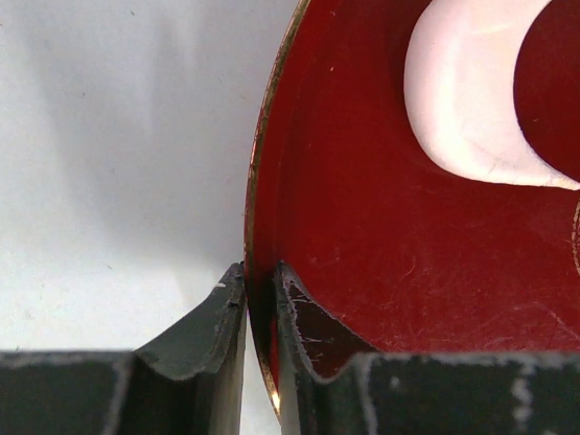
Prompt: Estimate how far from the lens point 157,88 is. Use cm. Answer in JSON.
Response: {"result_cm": 14.1}

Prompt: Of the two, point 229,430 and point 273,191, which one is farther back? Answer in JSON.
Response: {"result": "point 273,191"}

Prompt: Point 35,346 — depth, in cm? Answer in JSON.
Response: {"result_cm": 14.9}

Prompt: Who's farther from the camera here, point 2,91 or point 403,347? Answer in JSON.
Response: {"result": "point 403,347"}

